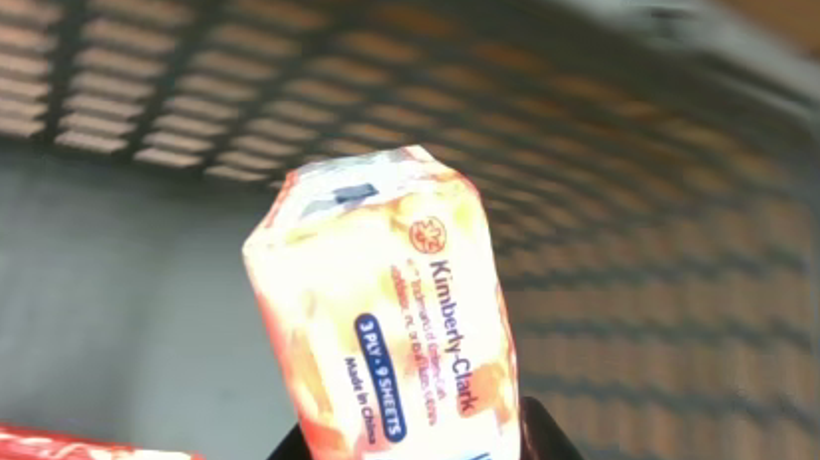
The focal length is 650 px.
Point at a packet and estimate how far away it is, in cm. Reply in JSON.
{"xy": [370, 260], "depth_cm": 6.9}
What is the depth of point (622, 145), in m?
0.294
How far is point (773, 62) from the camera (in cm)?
23.7
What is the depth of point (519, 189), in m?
0.354
